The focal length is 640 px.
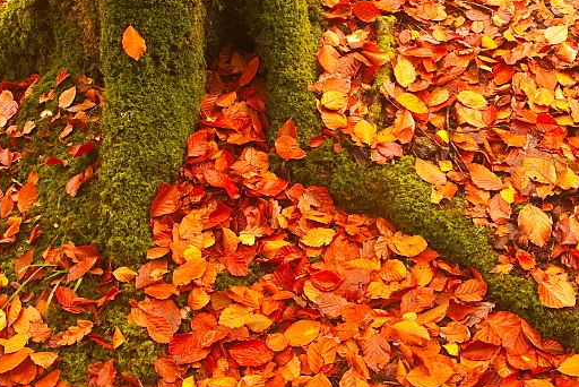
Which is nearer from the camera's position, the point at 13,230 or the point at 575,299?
the point at 575,299

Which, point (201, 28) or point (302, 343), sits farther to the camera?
point (201, 28)

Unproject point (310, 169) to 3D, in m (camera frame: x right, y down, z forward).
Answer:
(0.10, -0.11, 2.89)

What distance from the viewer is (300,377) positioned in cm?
245

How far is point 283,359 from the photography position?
98.7 inches

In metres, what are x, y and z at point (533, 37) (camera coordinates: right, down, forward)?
(1.23, -0.78, 3.11)

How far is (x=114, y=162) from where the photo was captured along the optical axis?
113 inches

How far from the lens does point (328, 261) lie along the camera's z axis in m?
2.69

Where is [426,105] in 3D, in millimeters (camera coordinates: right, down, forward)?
(638, -406, 2914)

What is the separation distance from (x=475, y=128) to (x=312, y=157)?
0.75 metres

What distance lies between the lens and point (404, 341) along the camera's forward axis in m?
2.44

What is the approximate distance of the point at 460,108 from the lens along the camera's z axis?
2.89 m

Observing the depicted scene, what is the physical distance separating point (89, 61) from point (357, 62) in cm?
134

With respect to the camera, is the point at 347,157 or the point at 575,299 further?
the point at 347,157

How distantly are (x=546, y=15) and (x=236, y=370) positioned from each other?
2.31 meters

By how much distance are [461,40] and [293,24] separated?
86 cm

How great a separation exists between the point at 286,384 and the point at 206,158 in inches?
42.2

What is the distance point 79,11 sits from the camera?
3247 mm

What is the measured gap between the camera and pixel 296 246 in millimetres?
2751

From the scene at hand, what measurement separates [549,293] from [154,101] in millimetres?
1842

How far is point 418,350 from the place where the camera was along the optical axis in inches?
95.6
